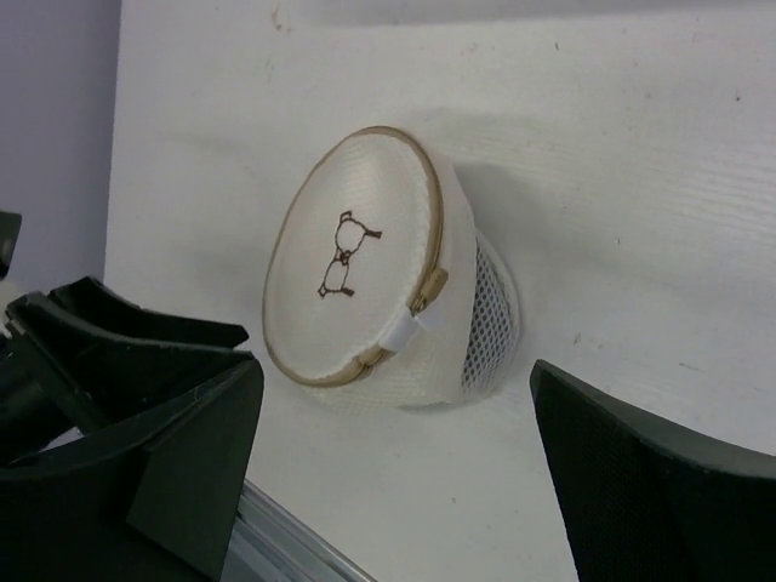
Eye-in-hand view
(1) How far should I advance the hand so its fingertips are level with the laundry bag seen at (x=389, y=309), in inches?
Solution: 2.8 in.
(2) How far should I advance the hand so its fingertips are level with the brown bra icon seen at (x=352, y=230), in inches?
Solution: 5.2 in.
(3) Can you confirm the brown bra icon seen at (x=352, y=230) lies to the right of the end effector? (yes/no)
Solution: No.
